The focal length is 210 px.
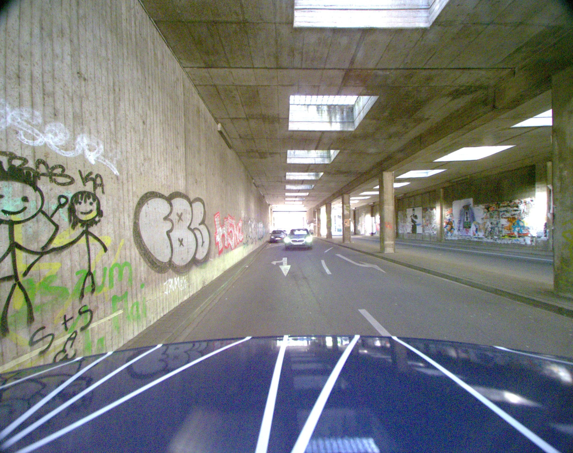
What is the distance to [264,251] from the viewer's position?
1514 cm

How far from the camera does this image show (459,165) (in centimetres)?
1175

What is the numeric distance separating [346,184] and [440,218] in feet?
29.0

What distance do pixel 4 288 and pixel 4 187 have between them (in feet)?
2.51

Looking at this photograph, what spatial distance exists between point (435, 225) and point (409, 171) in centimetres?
898

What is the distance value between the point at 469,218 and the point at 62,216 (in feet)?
66.6

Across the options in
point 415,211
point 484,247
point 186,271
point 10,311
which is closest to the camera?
point 10,311

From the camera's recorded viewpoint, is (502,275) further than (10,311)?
Yes

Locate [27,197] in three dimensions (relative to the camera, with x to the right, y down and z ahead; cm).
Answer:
(-216, -24, 175)

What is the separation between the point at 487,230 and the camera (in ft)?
45.4

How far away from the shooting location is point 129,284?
286 cm

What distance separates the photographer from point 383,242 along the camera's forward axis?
34.7 ft

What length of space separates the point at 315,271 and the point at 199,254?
4.42 m

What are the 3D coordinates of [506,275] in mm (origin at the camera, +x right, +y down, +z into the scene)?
(6769, 1501, 6448)

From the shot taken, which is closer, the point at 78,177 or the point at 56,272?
the point at 56,272

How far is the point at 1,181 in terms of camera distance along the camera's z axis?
1.61 metres

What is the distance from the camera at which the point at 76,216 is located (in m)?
2.17

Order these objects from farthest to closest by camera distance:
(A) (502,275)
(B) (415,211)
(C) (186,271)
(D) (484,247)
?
(B) (415,211) → (D) (484,247) → (A) (502,275) → (C) (186,271)

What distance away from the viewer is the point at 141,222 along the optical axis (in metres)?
3.20

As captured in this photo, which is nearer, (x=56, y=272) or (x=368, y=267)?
(x=56, y=272)

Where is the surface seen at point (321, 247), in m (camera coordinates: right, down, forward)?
(2.74, 1.66, 16.66)

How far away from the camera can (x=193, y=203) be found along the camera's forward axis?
5005mm

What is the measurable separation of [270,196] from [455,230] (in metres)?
16.3
